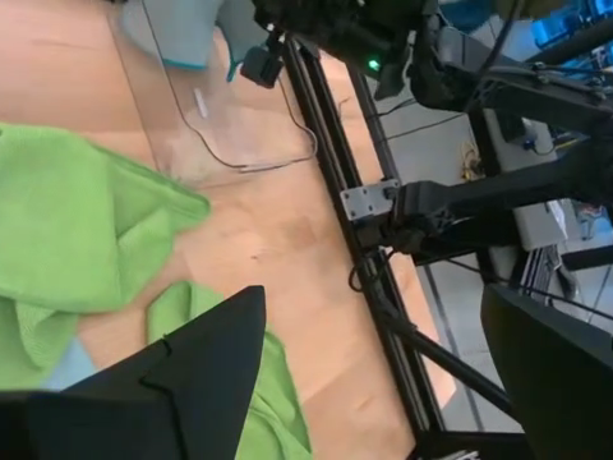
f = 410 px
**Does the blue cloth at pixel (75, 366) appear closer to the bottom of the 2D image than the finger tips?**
yes

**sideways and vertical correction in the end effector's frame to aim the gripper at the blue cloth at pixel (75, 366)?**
left 241 mm and down 175 mm

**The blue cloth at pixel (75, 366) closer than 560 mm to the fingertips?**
yes

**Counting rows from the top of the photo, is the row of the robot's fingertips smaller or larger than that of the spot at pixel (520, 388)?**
smaller

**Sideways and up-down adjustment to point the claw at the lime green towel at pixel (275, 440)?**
left 82 mm and down 316 mm

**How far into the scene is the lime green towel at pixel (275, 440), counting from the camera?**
458 mm

